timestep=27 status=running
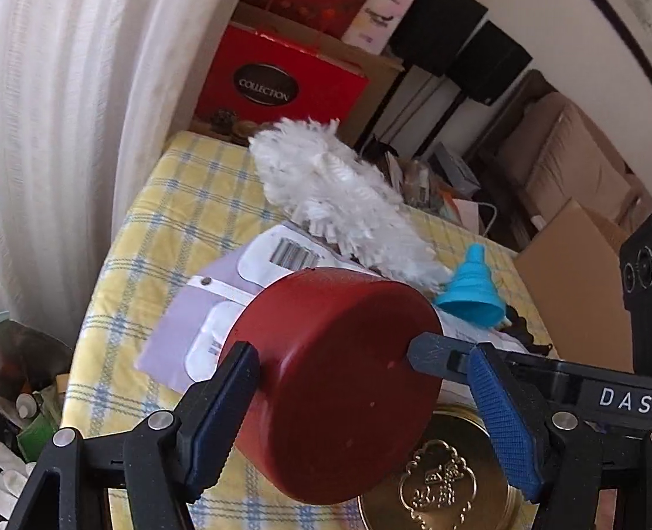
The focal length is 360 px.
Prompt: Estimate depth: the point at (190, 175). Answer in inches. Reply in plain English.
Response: Judging by eye, the point at (190, 175) is 11.0 in from the camera.

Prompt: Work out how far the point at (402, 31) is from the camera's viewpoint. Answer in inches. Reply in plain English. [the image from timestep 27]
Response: The point at (402, 31) sits 25.9 in from the camera.

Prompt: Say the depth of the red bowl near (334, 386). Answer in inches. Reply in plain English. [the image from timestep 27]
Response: The distance between the lens and the red bowl near (334, 386) is 4.4 in.

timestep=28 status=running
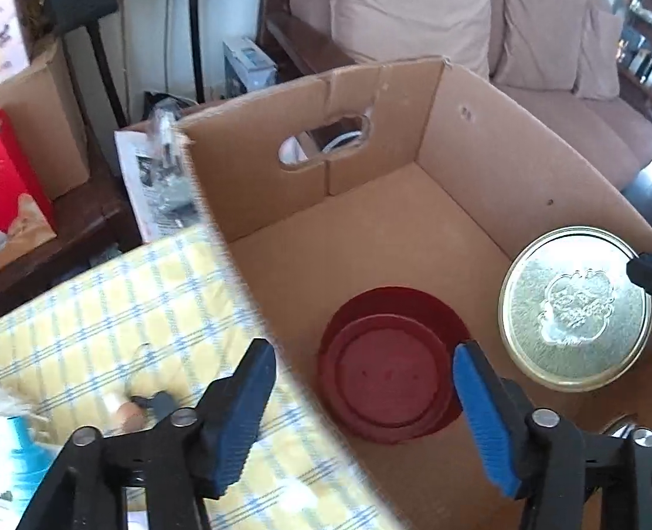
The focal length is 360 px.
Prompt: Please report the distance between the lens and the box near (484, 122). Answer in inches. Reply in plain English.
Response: From the lens, the box near (484, 122) is about 11.3 in away.

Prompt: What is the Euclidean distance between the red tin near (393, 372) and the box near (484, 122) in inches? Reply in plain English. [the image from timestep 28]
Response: Measured point to point, the red tin near (393, 372) and the box near (484, 122) are 9.1 in apart.

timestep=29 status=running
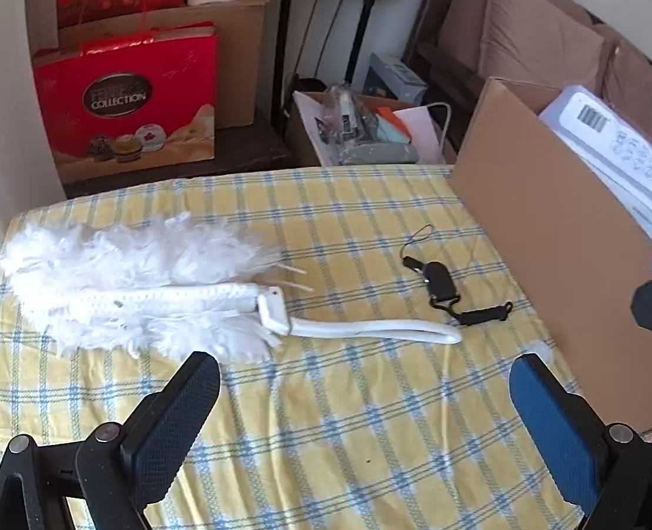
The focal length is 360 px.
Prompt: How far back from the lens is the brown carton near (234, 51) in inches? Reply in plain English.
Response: From the lens, the brown carton near (234, 51) is about 21.7 in away.

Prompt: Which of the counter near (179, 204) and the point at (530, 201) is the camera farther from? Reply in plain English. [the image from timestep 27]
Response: Of the two, the counter near (179, 204) and the point at (530, 201), the farther is the point at (530, 201).

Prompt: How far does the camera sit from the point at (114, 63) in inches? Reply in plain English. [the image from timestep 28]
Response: The z-distance from the camera to the point at (114, 63) is 27.0 in.

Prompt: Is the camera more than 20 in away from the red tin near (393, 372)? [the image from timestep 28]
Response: nope

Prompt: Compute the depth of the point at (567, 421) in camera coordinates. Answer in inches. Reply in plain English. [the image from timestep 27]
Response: The camera sees the point at (567, 421) at a depth of 2.6 in.

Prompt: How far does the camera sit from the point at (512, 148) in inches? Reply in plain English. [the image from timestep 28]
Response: Seen from the camera, the point at (512, 148) lies at a depth of 10.7 in.

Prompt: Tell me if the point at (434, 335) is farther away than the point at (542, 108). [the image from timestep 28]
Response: nope

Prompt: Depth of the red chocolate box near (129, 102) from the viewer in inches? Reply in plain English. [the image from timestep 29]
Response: The depth at the red chocolate box near (129, 102) is 18.2 in.

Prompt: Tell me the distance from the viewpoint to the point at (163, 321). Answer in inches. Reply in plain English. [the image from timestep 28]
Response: The camera is separated from the point at (163, 321) by 11.1 in.

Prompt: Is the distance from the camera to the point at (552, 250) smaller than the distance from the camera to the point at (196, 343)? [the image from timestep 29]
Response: nope

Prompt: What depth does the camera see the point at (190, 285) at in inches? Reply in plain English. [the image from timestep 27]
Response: Along the camera's viewing axis, the point at (190, 285) is 8.4 in out.

